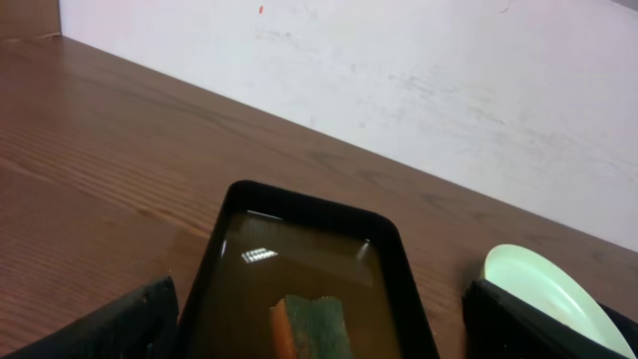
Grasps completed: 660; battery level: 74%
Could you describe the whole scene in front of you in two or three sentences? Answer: A dark-rimmed rectangular tray sits on a brown wood-grain surface, with a small block that is dark green and orange inside it. To the right is a pale mint-green rounded object, partly hidden by a dark gripper finger. A plain whitish wall with a few marks rises behind the surface.
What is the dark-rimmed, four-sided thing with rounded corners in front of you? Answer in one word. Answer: Tray
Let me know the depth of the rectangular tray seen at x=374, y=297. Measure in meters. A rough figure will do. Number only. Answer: 0.32
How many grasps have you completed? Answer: 660 grasps
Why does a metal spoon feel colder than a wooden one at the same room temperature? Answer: Metal conducts heat away from your hand faster than wood does.
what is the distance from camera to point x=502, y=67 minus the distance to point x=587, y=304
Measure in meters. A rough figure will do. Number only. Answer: 0.15
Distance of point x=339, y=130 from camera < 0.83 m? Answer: Yep
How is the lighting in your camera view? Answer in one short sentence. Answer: The lighting is fairly dim, with a small bright reflection showing in the scene.
